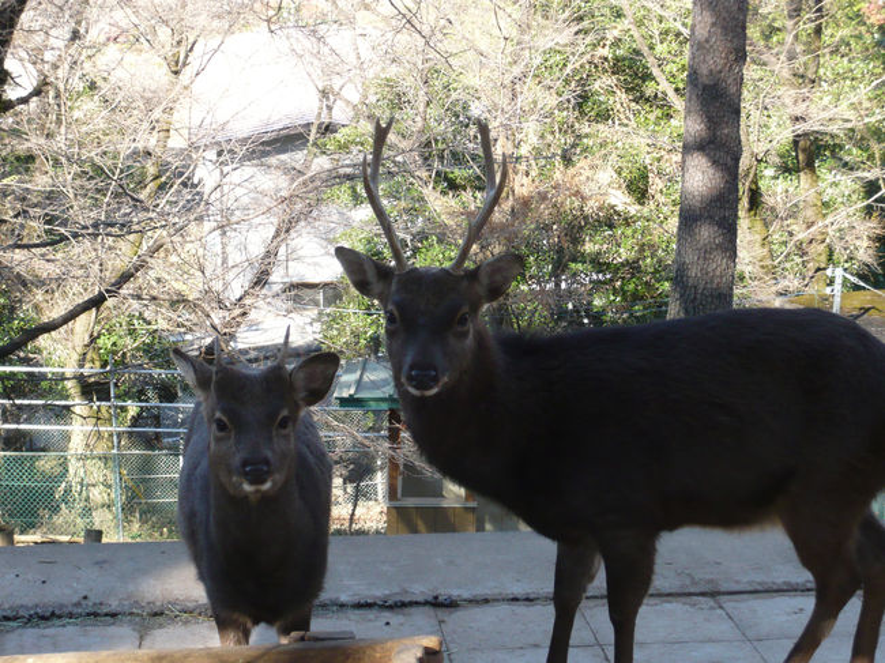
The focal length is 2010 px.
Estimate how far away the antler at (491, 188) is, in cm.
348.0
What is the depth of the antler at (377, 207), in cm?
348.0
